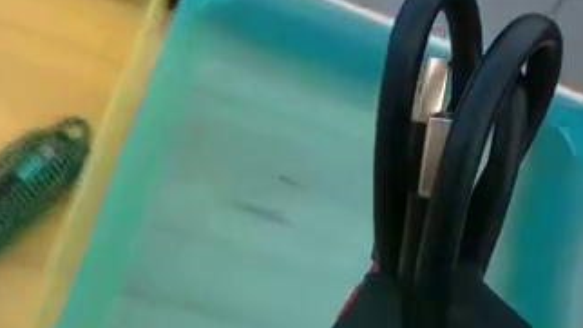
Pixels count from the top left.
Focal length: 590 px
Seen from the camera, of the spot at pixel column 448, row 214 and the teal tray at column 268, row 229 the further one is the teal tray at column 268, row 229.
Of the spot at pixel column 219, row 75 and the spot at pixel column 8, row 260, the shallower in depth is the spot at pixel column 8, row 260.
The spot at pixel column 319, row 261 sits 26.9 cm from the camera.
